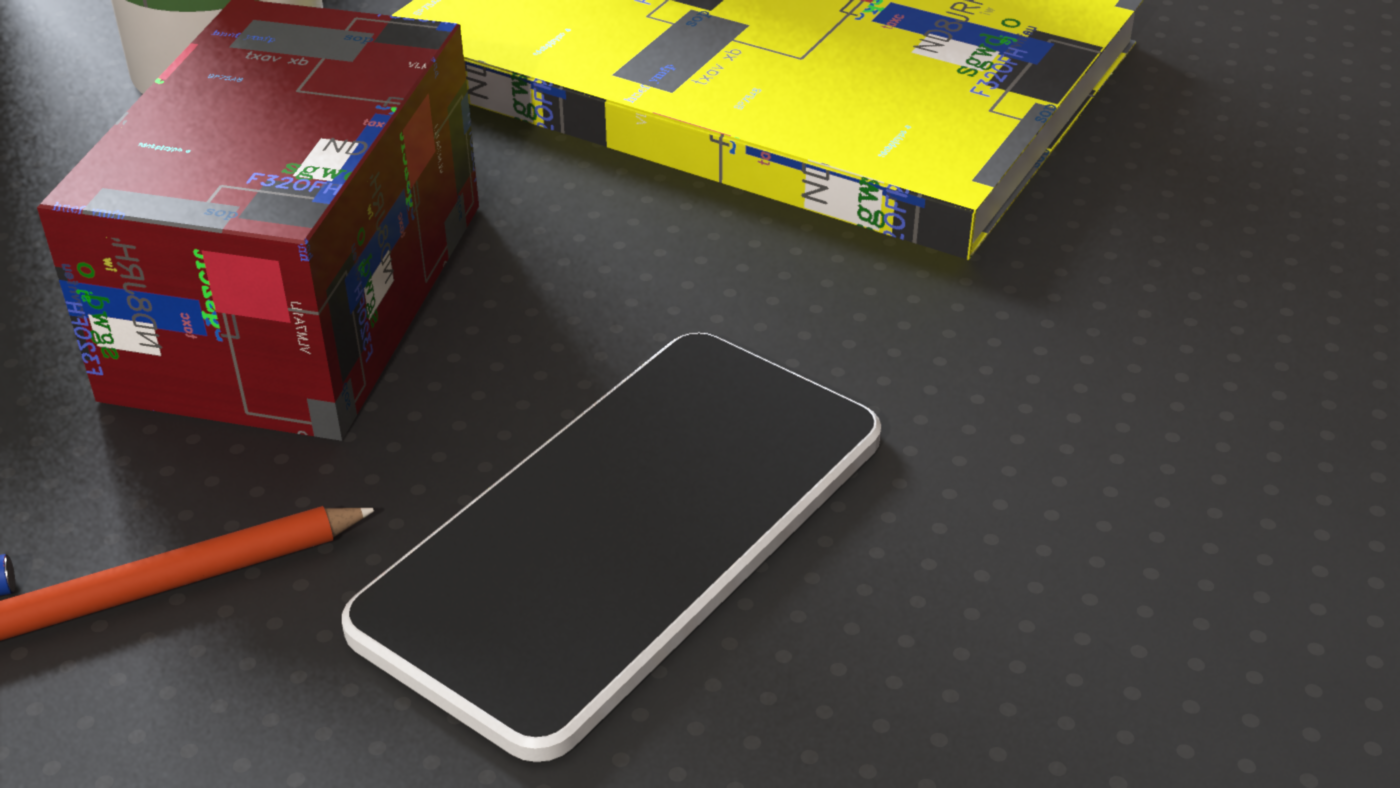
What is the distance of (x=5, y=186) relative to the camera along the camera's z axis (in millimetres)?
595

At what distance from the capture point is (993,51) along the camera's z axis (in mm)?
627

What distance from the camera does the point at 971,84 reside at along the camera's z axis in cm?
60.9

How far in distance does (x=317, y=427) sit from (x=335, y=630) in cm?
7.5

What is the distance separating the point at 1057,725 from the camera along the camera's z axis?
41.4cm

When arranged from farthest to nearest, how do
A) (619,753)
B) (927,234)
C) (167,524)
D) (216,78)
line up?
1. (927,234)
2. (216,78)
3. (167,524)
4. (619,753)

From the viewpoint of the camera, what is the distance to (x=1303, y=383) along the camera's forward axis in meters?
0.51

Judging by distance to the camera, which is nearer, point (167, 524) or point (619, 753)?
point (619, 753)

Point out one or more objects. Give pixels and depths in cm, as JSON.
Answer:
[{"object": "book", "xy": [809, 93], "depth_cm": 60.5}]

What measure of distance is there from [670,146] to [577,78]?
0.04 m

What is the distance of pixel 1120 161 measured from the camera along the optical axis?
0.61m

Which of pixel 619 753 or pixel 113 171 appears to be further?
pixel 113 171

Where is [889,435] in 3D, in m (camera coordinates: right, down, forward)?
(0.055, 0.012, 0.495)

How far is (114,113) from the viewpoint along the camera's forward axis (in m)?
0.63

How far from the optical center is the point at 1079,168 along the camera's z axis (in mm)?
602

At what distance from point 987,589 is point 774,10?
0.29m

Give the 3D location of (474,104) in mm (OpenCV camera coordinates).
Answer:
(-84, -108, 635)

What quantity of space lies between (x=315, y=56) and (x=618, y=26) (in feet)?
0.50
